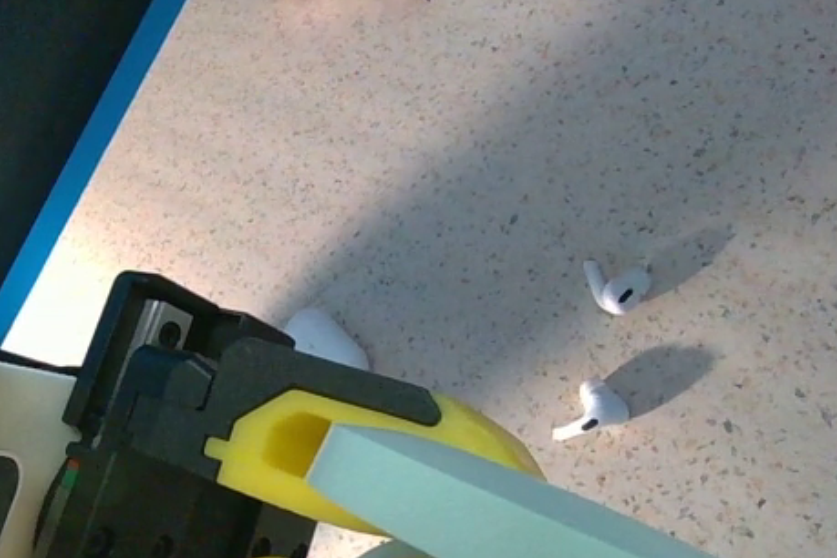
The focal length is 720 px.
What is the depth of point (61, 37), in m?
0.625
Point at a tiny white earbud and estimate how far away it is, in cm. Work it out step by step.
Pixel: (617, 296)
Endpoints: (590, 285), (646, 293)
Apparent size = √((646 - 590)² + (293 - 285)²) = 57 px
True size ≈ 2.3 cm
Depth = focal length × true size / apparent size = 720 × 2.3 / 57 = 29.1 cm
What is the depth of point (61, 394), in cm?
14.2
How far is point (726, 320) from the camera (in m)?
0.279
